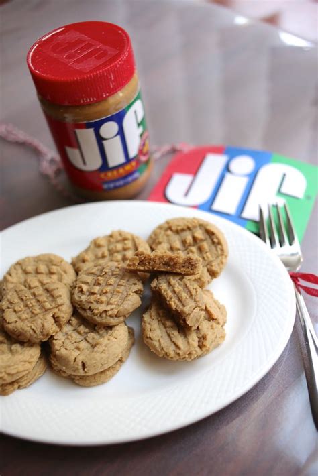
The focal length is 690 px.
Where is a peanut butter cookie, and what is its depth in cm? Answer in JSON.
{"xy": [178, 335], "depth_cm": 43.6}
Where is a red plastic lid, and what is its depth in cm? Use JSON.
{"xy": [82, 63], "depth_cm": 46.7}
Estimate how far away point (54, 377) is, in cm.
44.9
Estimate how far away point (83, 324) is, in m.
0.449
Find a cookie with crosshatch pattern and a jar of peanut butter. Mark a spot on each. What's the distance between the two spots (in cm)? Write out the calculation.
Cookie with crosshatch pattern: pixel (98, 375), depth ≈ 44.0 cm
Jar of peanut butter: pixel (94, 107), depth ≈ 47.7 cm
Gap in the image plane ≈ 17.8 cm
Depth gap = 47.7 - 44.0 = 3.7 cm
Distance = √(gap in the image plane² + depth gap²) = √(17.8² + 3.7²) = 18.2 cm
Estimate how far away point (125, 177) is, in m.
0.536
